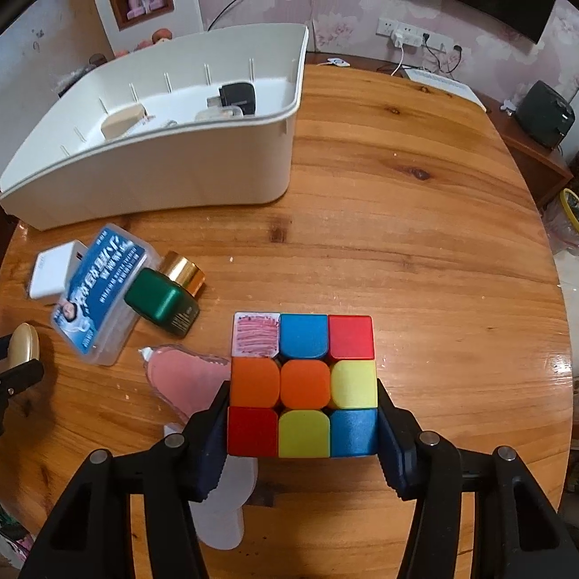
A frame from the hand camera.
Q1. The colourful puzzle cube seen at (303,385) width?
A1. 0.7 in, roughly.

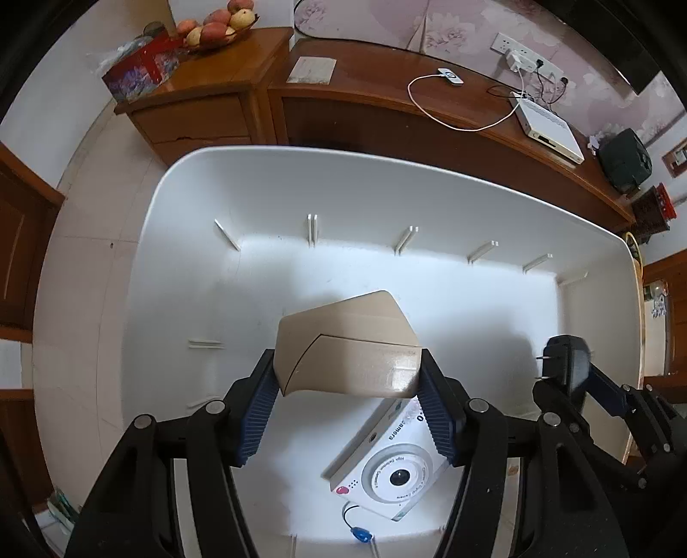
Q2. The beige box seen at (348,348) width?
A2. 1.5 in, roughly.

